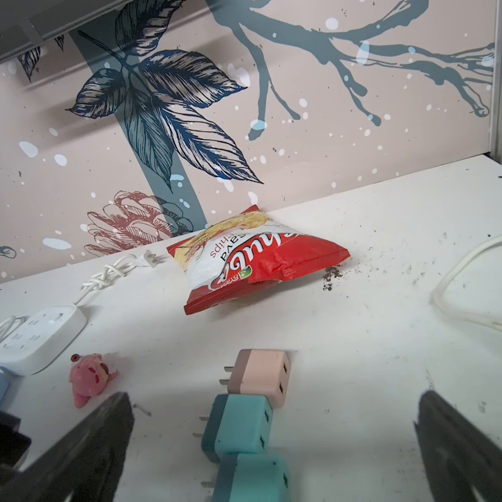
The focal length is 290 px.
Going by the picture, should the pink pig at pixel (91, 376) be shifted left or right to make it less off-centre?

Right.

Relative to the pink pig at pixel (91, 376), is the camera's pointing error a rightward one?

Yes.

